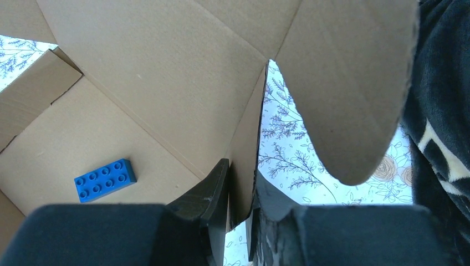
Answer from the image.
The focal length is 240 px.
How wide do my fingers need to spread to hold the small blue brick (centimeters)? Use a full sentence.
A grasp on the small blue brick requires a jaw opening of about 3.4 cm.
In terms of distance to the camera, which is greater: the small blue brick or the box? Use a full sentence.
Out of the small blue brick and the box, the one further from the camera is the small blue brick.
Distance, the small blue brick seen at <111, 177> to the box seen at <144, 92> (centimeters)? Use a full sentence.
The Euclidean distance from the small blue brick seen at <111, 177> to the box seen at <144, 92> measures 13.6 cm.
